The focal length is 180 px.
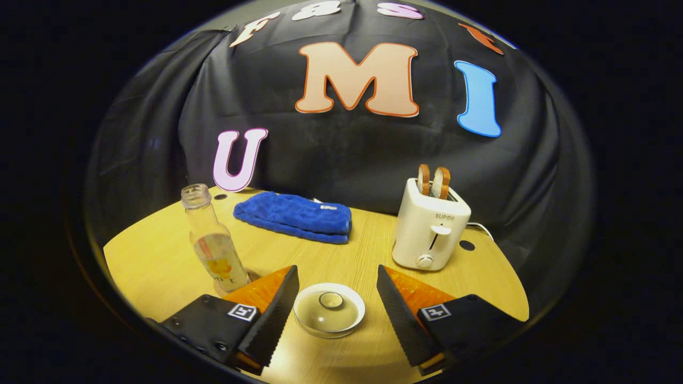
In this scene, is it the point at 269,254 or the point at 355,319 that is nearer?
the point at 355,319

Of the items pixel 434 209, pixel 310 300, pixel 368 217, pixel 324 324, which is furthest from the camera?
pixel 368 217

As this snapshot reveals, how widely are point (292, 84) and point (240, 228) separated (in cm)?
53.6

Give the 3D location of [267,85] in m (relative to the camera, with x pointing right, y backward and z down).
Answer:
(-0.272, -0.446, -0.465)

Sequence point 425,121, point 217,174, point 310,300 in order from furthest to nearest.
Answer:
point 217,174 → point 425,121 → point 310,300

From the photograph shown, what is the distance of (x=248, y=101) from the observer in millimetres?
484

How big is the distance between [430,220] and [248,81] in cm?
77.5

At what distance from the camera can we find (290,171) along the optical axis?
594 millimetres

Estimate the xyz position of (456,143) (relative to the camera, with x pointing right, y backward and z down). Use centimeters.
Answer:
(33.3, -39.0, -17.7)

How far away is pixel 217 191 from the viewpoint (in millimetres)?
574

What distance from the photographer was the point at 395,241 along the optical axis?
348 millimetres

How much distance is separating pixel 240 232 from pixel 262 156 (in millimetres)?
374

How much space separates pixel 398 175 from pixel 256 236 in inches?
17.15

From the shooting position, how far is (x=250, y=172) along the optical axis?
55.1 centimetres

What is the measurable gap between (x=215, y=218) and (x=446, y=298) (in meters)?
0.232

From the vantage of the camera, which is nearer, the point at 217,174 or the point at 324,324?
the point at 324,324

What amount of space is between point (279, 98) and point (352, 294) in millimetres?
647

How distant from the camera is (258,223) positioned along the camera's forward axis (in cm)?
39.3

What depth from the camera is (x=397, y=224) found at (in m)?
0.421

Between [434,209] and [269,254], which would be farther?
[269,254]

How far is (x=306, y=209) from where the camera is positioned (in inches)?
18.36

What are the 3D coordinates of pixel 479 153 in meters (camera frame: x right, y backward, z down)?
(0.407, -0.365, -0.148)

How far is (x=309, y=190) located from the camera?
1.984 ft
